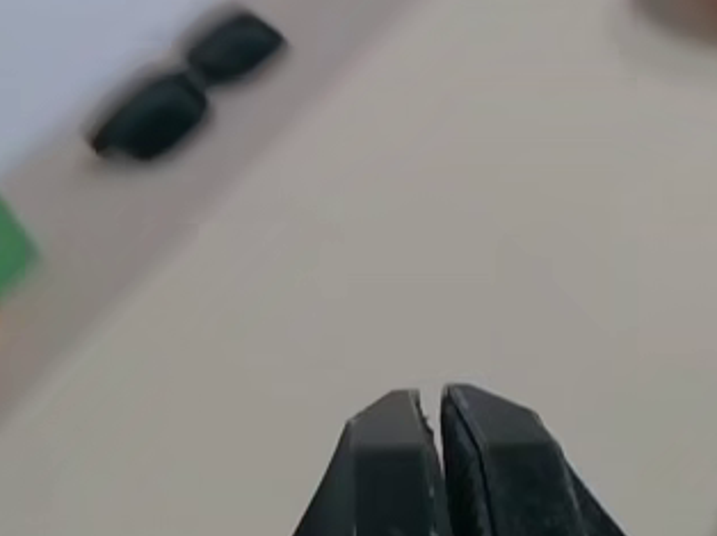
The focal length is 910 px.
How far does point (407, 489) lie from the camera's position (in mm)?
72

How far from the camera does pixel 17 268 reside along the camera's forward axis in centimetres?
46.3

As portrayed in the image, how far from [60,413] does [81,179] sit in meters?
0.201

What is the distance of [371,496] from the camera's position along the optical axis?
7.1cm

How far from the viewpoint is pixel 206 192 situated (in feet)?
1.499

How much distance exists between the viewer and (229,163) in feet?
1.548

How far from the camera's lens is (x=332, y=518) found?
71 millimetres

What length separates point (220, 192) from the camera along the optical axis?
0.451 m

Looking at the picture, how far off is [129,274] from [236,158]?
0.298ft

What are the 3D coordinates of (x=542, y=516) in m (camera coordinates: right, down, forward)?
(0.014, 0.019, 0.069)

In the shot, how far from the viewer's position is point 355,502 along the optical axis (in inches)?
2.78

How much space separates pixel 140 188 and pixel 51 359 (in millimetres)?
129

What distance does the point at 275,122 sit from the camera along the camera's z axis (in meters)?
0.491

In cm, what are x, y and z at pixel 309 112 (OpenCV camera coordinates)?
(-2.6, -8.2, 48.4)

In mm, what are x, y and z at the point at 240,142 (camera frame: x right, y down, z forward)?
(-63, -67, 486)
